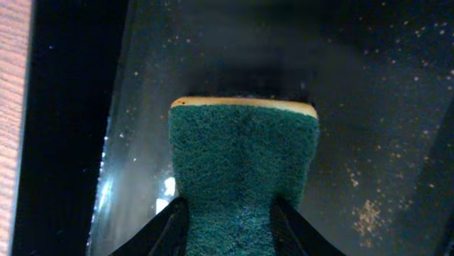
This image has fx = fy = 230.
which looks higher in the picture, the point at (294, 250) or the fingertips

The fingertips.

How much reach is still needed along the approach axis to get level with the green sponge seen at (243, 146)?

0.8 centimeters.

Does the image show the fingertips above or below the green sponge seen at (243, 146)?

Below.

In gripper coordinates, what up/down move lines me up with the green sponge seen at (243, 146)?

2.6 centimeters up.

